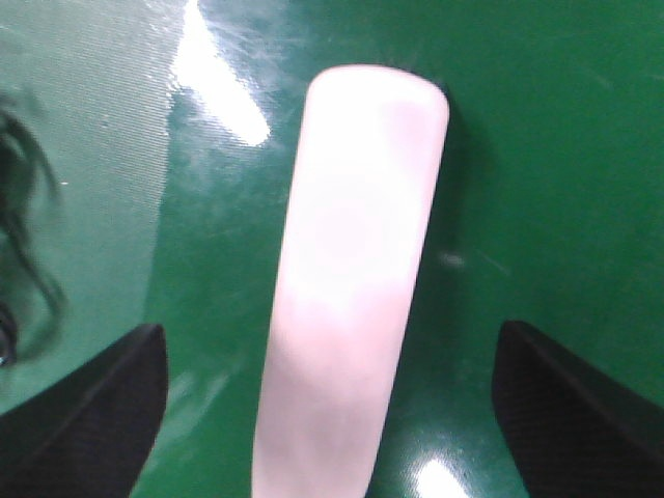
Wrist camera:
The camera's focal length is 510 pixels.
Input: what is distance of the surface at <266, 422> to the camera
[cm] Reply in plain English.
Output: It's about 16.0 centimetres away.
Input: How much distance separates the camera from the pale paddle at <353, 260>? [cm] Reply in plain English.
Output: The pale paddle at <353, 260> sits about 14.1 centimetres away.
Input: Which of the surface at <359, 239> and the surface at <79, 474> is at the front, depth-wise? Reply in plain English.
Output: Looks like the surface at <79, 474>.
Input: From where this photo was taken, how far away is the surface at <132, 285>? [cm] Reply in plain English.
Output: I'd estimate 21.0 centimetres.
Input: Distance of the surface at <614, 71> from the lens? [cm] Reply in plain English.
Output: The surface at <614, 71> sits about 17.8 centimetres away.
